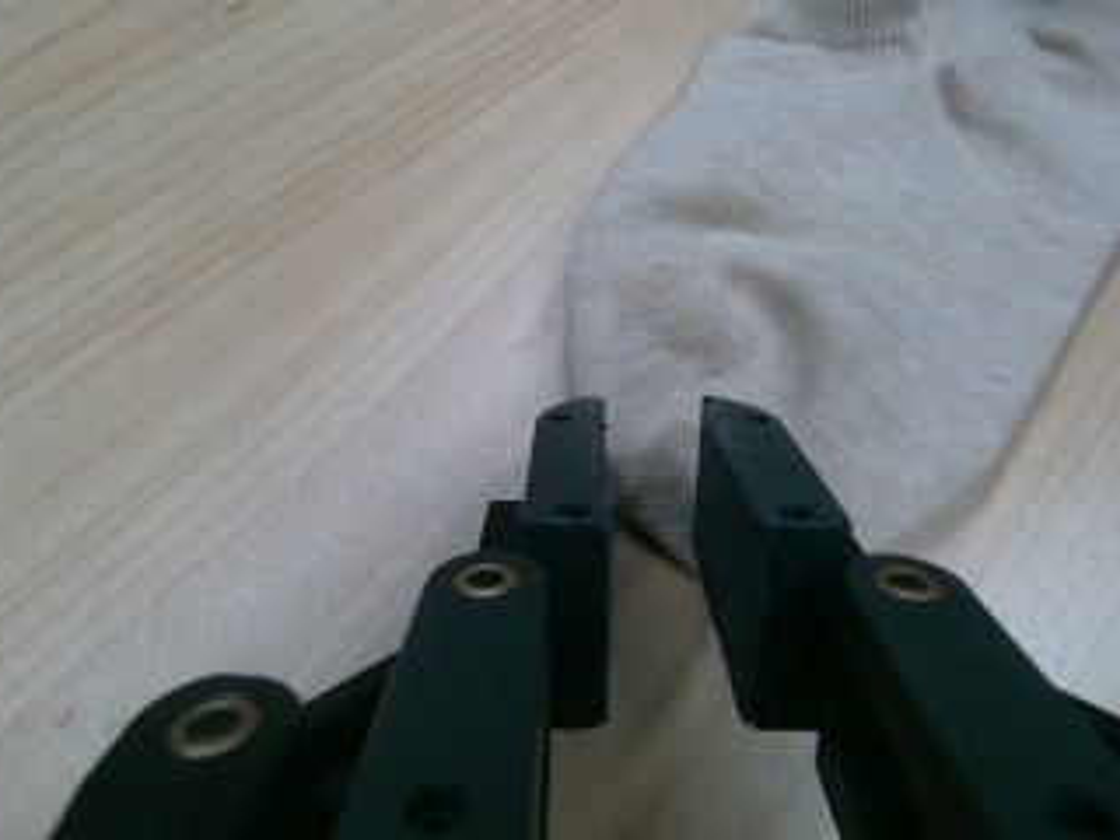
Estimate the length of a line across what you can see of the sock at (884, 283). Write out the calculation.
Physical size ≈ 8.9 cm
Edge pixels: (572, 283), (1097, 283)
Apparent size = 1097 − 572 = 525 px
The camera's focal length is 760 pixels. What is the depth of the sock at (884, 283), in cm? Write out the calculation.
Distance = focal length × physical size / apparent size = 760 × 8.9 / 525 = 12.9 cm
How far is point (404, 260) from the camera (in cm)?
13.6
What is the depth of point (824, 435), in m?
0.10
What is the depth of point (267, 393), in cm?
12.3
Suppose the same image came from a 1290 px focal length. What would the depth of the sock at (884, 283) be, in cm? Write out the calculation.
Distance = focal length × physical size / apparent size = 1290 × 8.9 / 525 = 21.9 cm
